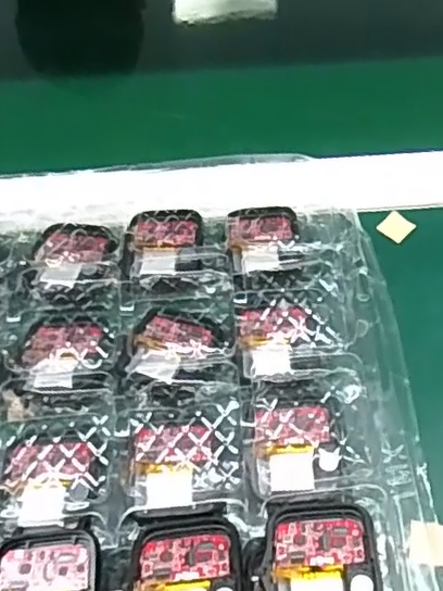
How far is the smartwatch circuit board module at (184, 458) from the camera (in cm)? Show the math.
Opposite edges: (129, 463), (239, 463)
Real size ≈ 4.3 cm
Size in pixels = 239 - 129 = 110 px
Focal length ≈ 630 px
Distance = focal length · real size / size in pixels = 630 · 4.3 / 110 = 24.6 cm
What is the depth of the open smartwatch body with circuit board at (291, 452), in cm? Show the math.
Opposite edges: (296, 401), (296, 492)
Real size ≈ 3.6 cm
Size in pixels = 492 - 401 = 91 px
Distance = focal length · real size / size in pixels = 630 · 3.6 / 91 = 24.9 cm
